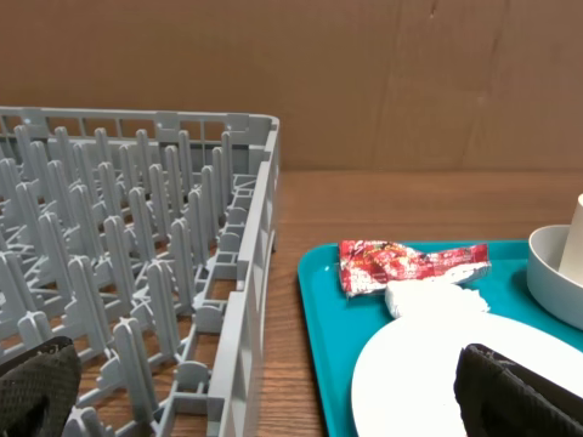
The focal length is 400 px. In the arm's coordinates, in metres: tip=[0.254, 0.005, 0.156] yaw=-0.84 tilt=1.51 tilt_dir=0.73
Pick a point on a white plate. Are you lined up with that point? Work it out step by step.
White plate: at (405, 404)
Going straight down, the gripper lands: below the image
Error right in the image ≈ 0.094 m
Error up in the image ≈ 0.096 m
Image right, in the arm's axes = (cos(yaw), sin(yaw)) = (cos(-0.84), sin(-0.84)) = (0.667, -0.745)
Image up, in the arm's axes = (-sin(yaw), cos(yaw)) = (0.745, 0.667)
Move = error right * image right + error up * image up = 0.094 * (0.667, -0.745) + 0.096 * (0.745, 0.667) = (0.134, -0.006) m
Target = tip + move = (0.254, 0.005) + (0.134, -0.006) = (0.388, -0.001) m
Length of the move = sqrt(0.134^2 + (-0.006)^2) = 0.134 m
Lined up (within 0.02 m)? 0.134 >= 0.02, so no
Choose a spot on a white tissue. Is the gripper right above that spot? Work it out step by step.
White tissue: at (412, 296)
Going straight down, the gripper lands: below the image
Error right in the image ≈ 0.119 m
Error up in the image ≈ 0.176 m
Image right, in the arm's axes = (cos(yaw), sin(yaw)) = (cos(-0.84), sin(-0.84)) = (0.667, -0.745)
Image up, in the arm's axes = (-sin(yaw), cos(yaw)) = (0.745, 0.667)
Move = error right * image right + error up * image up = 0.119 * (0.667, -0.745) + 0.176 * (0.745, 0.667) = (0.210, 0.029) m
Target = tip + move = (0.254, 0.005) + (0.210, 0.029) = (0.464, 0.034) m
Length of the move = sqrt(0.210^2 + 0.029^2) = 0.212 m
Lined up (within 0.02 m)? 0.212 >= 0.02, so no
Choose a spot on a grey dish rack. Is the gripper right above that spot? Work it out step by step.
Grey dish rack: at (51, 219)
Going straight down, the gripper lands: below the image
Error right in the image ≈ -0.166 m
Error up in the image ≈ 0.200 m
Image right, in the arm's axes = (cos(yaw), sin(yaw)) = (cos(-0.84), sin(-0.84)) = (0.667, -0.745)
Image up, in the arm's axes = (-sin(yaw), cos(yaw)) = (0.745, 0.667)
Move = error right * image right + error up * image up = -0.166 * (0.667, -0.745) + 0.200 * (0.745, 0.667) = (0.038, 0.257) m
Target = tip + move = (0.254, 0.005) + (0.038, 0.257) = (0.292, 0.262) m
Length of the move = sqrt(0.038^2 + 0.257^2) = 0.260 m
Lined up (within 0.02 m)? 0.260 >= 0.02, so no
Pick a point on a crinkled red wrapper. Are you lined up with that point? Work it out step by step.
Crinkled red wrapper: at (378, 262)
Going straight down, the gripper lands: below the image
Error right in the image ≈ 0.104 m
Error up in the image ≈ 0.225 m
Image right, in the arm's axes = (cos(yaw), sin(yaw)) = (cos(-0.84), sin(-0.84)) = (0.667, -0.745)
Image up, in the arm's axes = (-sin(yaw), cos(yaw)) = (0.745, 0.667)
Move = error right * image right + error up * image up = 0.104 * (0.667, -0.745) + 0.225 * (0.745, 0.667) = (0.237, 0.073) m
Target = tip + move = (0.254, 0.005) + (0.237, 0.073) = (0.491, 0.078) m
Length of the move = sqrt(0.237^2 + 0.073^2) = 0.248 m
Lined up (within 0.02 m)? 0.248 >= 0.02, so no
